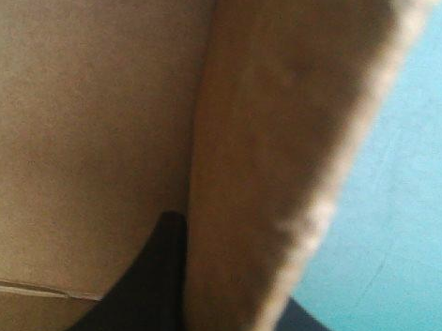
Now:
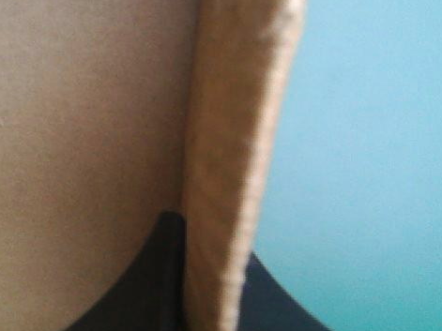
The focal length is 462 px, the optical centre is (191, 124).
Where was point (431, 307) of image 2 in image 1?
out of view
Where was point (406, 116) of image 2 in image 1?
out of view
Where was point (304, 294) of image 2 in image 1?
out of view
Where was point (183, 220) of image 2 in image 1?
on the gripper
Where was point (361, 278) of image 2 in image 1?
out of view
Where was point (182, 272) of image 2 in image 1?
on the gripper
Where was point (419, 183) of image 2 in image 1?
out of view
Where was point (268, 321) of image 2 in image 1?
on the gripper
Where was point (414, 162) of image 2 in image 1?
out of view
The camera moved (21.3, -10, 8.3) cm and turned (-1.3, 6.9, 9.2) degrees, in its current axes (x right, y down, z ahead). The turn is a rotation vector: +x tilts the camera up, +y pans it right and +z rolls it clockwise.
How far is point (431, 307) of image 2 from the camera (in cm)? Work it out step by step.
Same point in image 1: out of view, so can't triangulate
Estimated depth ≈ 17.1 cm
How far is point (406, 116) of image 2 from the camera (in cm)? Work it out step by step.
Same point in image 1: out of view, so can't triangulate
Estimated depth ≈ 15.5 cm
